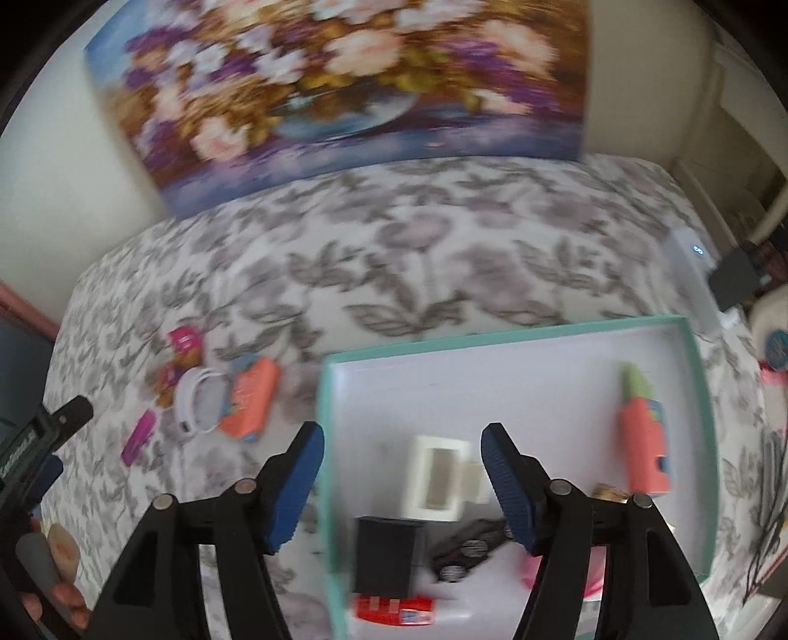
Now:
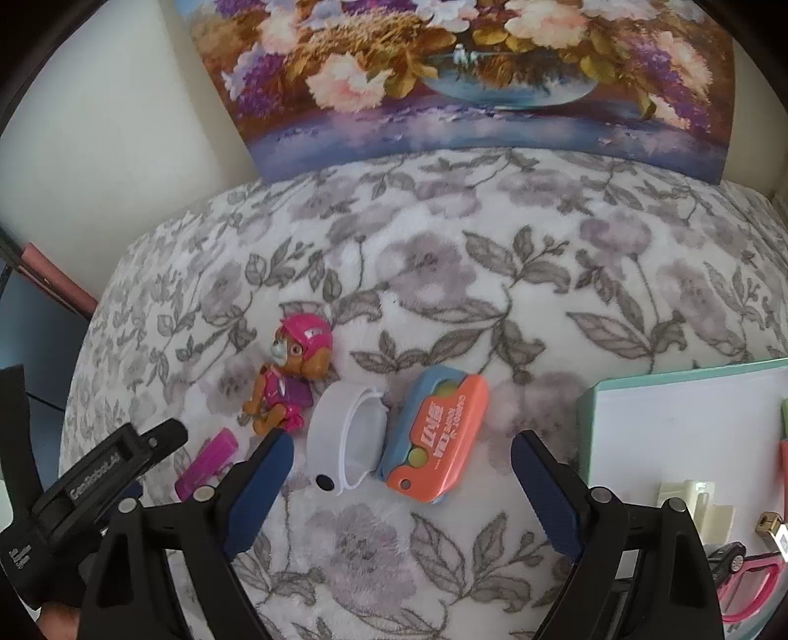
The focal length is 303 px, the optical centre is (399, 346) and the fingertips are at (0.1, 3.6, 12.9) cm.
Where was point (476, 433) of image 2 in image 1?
[267, 395]
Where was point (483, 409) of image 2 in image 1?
[271, 379]
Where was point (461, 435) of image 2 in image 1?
[256, 396]
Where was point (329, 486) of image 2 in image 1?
[186, 429]
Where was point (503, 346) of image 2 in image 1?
[295, 336]
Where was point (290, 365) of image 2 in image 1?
[175, 360]
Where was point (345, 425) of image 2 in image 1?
[191, 392]
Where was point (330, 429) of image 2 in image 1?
[183, 396]
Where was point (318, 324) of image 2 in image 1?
[191, 332]
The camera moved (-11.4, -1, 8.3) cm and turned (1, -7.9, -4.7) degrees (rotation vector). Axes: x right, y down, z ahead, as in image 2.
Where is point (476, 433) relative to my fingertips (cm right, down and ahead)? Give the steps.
Match in image 1: (267, 395)
Lens distortion: too large to triangulate
Depth: about 14.5 cm
Right of the camera: about 3.9 cm
Down from the camera: about 4.4 cm
Offset = (right, down, depth) - fingertips = (3.9, 4.4, 14.5) - (0.1, 3.6, 12.9) = (3.8, 0.8, 1.6) cm
Would the fingertips close on that exact spot? maybe
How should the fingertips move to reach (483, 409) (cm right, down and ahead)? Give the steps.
Match in image 1: (271, 379)
Lens distortion: too large to triangulate
Depth: about 14.7 cm
Right of the camera: about 4.3 cm
Down from the camera: about 3.2 cm
Offset = (right, down, depth) - fingertips = (4.3, 3.2, 14.7) - (0.1, 3.6, 12.9) = (4.2, -0.4, 1.8) cm
Would the fingertips close on that exact spot? no
